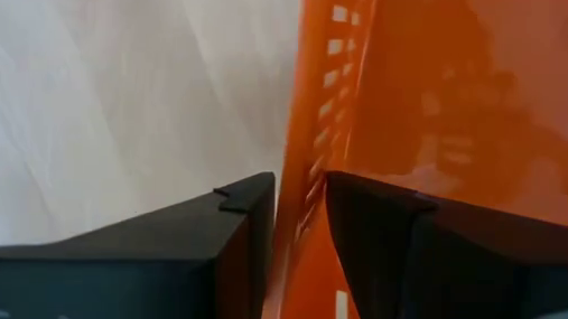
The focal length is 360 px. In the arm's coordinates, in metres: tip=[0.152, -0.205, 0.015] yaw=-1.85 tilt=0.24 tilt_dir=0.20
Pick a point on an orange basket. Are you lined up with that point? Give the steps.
Orange basket: at (457, 103)
Spot straight below the gripper: (298, 194)
Error right in the picture ≈ 0.054 m
Error up in the picture ≈ 0.026 m
Picture right, in the arm's axes = (cos(yaw), sin(yaw)) = (cos(-1.85), sin(-1.85)) = (-0.276, -0.961)
Picture up, in the arm's axes = (-sin(yaw), cos(yaw)) = (0.961, -0.276)
Move = error right × picture right + error up × picture up = 0.054 × (-0.276, -0.961) + 0.026 × (0.961, -0.276) = (0.010, -0.059) m
Target = tip + move = (0.152, -0.205) + (0.010, -0.059) = (0.162, -0.264) m
Distance to move = √(0.010² + (-0.059)²) = 0.060 m
Lined up (within 0.02 m)? 0.060 ≥ 0.02, so no
